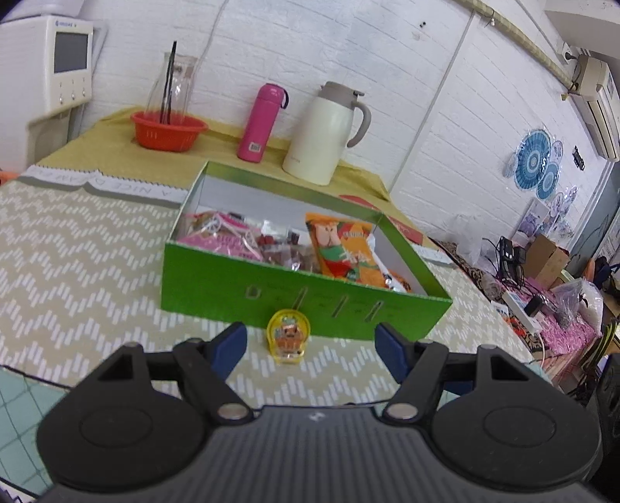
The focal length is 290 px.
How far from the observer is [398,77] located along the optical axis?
702 mm

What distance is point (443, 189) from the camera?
3.217ft

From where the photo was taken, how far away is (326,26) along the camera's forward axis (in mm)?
572

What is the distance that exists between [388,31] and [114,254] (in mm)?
836

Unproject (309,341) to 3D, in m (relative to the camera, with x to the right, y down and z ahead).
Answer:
(-0.010, 0.077, 0.258)

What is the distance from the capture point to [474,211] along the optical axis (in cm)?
109.2

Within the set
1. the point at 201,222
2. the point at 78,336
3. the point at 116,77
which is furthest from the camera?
the point at 116,77

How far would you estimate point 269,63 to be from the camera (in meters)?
0.602

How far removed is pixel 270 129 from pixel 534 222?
1.459m

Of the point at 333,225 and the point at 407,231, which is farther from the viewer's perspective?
the point at 407,231

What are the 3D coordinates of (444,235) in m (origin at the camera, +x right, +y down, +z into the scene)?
(0.516, -0.093, 1.119)

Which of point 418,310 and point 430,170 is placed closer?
point 418,310

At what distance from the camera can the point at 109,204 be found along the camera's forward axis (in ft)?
0.964

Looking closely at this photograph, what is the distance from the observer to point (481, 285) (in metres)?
0.857

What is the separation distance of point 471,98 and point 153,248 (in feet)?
3.356

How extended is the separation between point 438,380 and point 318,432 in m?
0.041

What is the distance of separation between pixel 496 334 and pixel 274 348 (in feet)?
1.293

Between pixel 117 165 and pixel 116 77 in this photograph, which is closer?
pixel 117 165

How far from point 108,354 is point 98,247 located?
13.4cm

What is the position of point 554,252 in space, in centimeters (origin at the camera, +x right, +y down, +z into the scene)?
(126.0, -2.8, 116.9)

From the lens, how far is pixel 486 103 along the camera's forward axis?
2.644 ft

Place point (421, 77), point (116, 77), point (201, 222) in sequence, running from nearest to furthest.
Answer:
point (201, 222)
point (116, 77)
point (421, 77)

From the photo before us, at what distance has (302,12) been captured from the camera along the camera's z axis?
53.4 cm
